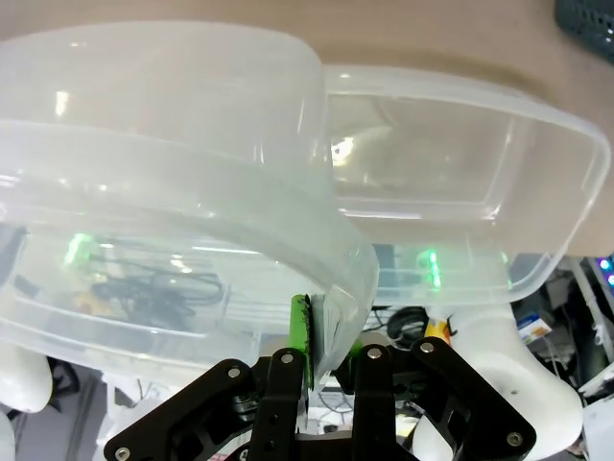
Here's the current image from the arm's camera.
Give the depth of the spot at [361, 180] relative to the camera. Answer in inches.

14

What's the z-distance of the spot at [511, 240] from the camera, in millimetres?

388

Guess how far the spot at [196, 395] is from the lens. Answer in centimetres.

9

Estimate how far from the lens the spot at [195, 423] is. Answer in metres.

0.08

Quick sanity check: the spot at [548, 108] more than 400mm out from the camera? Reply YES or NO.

NO

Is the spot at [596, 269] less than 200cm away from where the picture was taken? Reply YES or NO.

YES

